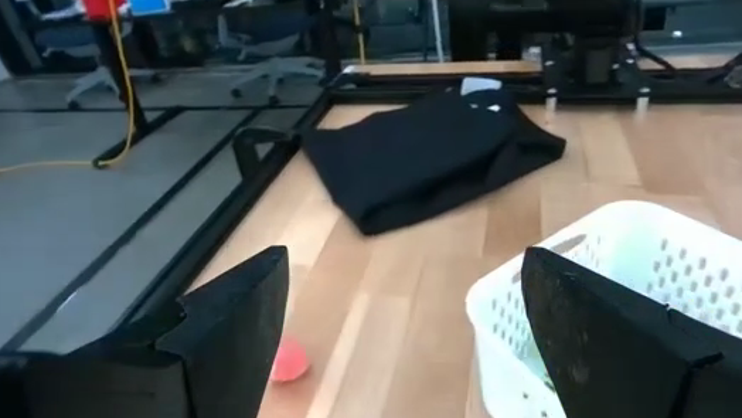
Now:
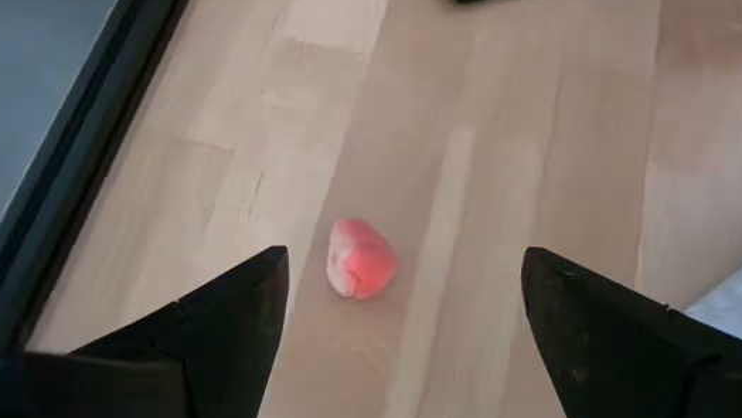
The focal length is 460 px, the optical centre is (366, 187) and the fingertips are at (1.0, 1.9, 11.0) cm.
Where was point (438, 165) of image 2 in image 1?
[346, 314]
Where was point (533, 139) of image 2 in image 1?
[404, 296]
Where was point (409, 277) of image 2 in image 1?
[321, 372]
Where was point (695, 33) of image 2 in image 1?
[508, 234]
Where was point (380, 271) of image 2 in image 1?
[299, 366]
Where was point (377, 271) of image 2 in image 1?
[297, 366]
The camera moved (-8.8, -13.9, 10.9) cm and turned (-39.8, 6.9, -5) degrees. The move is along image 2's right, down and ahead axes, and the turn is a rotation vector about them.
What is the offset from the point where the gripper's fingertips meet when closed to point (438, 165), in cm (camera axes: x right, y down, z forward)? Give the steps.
Match in image 1: (346, 314)
Lens distortion: small
With the camera's turn undone = (346, 314) rotated by (39.8, -6.9, 5) degrees = (288, -27)
Shift in y = -27 - 165 = -192 px
Pixels from centre = -27 - 187 = -214 px
Depth = (focal length * move down - pixels from centre * move ahead) / shift = (460 * (-13.9) - (-214) * 10.9) / (-192) = (-6394 - (-2332.6)) / (-192) = -4061.4 / (-192) = 21.2 cm
Right of the camera = (x - centre x) * depth / focal length = (438 - 366) * 21.2 / 460 = 3.3 cm
Down from the camera = (y - centre y) * depth / focal length = (165 - 187) * 21.2 / 460 = -1.0 cm
From the fingertips = (right, down, depth) - fingertips = (3.3, -1.0, 21.2) - (1.0, 1.9, 11.0) = (2.3, -2.9, 10.2) cm
Between the fingers? no
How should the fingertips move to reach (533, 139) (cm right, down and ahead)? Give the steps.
Match in image 1: (404, 296)
Lens distortion: small
With the camera's turn undone = (404, 296) rotated by (39.8, -6.9, 5) degrees = (352, -41)
Shift in x = 352 - 533 = -181 px
Pixels from centre = 352 - 366 = -14 px
Depth = (focal length * move right - pixels from centre * move ahead) / shift = (460 * (-8.8) - (-14) * 10.9) / (-181) = (-4048 - (-152.6)) / (-181) = -3895.4 / (-181) = 21.5 cm
Right of the camera = (x - centre x) * depth / focal length = (533 - 366) * 21.5 / 460 = 7.8 cm
Down from the camera = (y - centre y) * depth / focal length = (139 - 187) * 21.5 / 460 = -2.2 cm
From the fingertips = (right, down, depth) - fingertips = (7.8, -2.2, 21.5) - (1.0, 1.9, 11.0) = (6.8, -4.1, 10.5) cm
Between the fingers? no
